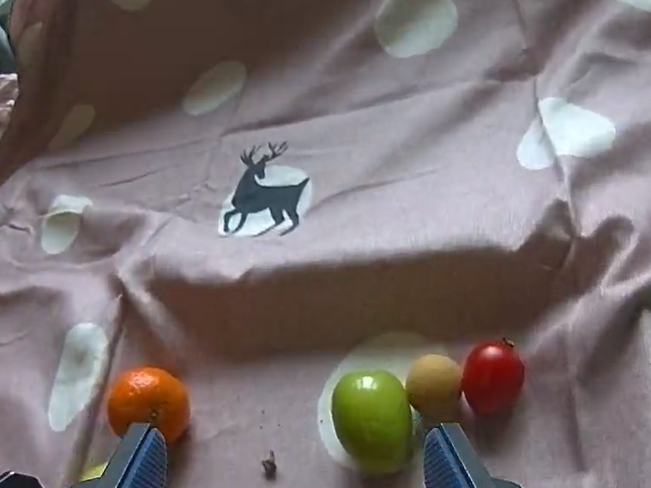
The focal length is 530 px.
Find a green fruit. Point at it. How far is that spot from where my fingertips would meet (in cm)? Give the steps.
Where the fingertips would meet: at (301, 442), depth ≈ 12.9 cm
Green fruit: at (372, 418), depth ≈ 20.8 cm
Forward = object depth − fingertip depth = 20.8 − 12.9 = 7.9 cm
Right of the fingertips ≈ 2.9 cm
Down from the fingertips ≈ 1.3 cm
Straight-line distance = √(forward² + right² + down²) = √(7.9² + 2.9² + 1.3²) = 8.5 cm
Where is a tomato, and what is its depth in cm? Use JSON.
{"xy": [491, 379], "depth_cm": 20.3}
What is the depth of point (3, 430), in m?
0.318
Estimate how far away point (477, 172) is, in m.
0.282
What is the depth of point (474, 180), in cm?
27.8
